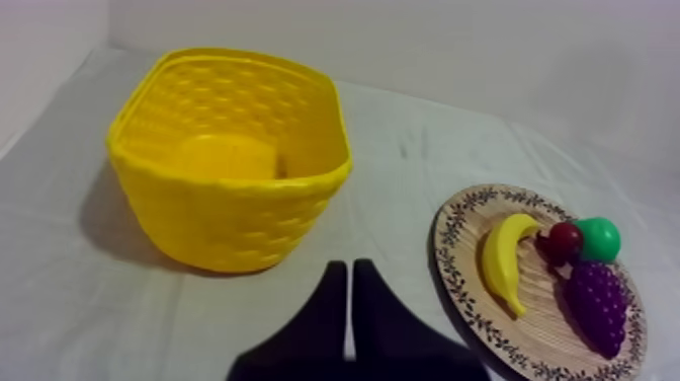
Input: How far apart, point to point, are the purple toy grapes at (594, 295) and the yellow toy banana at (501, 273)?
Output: 120 mm
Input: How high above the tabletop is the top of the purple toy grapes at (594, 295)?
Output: 54 mm
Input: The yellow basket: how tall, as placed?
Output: 115 mm
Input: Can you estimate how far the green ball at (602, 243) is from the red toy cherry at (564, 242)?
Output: 60 mm
